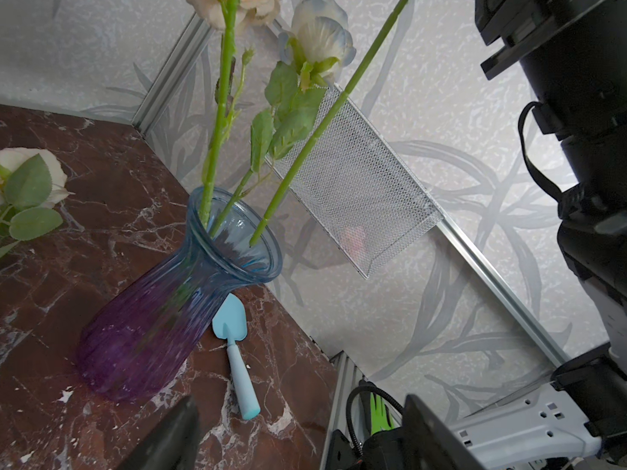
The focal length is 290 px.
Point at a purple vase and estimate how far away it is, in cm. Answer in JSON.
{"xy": [139, 337], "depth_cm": 27.3}
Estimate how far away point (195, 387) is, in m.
0.382
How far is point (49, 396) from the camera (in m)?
0.270
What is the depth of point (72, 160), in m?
0.465
